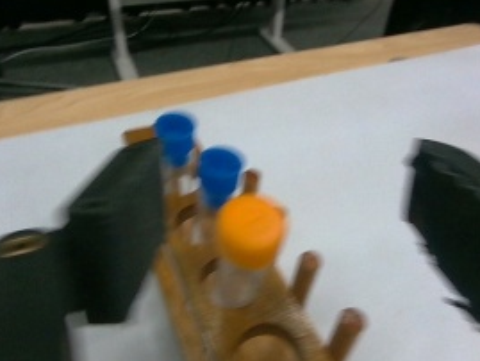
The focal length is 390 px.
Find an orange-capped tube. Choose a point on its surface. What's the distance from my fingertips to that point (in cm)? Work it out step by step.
Where the fingertips would meet: at (284, 178), depth ≈ 11.4 cm
Orange-capped tube: at (250, 233), depth ≈ 11.4 cm
Ahead = object depth - fingertip depth = 11.4 - 11.4 = 0.0 cm
Right of the fingertips ≈ -1.0 cm
Down from the fingertips ≈ 1.6 cm
Distance = sqrt(ahead^2 + right^2 + down^2) = sqrt(0.0^2 + (-1.0)^2 + 1.6^2) = 1.9 cm
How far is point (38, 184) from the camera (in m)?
0.292
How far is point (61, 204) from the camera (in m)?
0.278
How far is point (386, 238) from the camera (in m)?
0.275
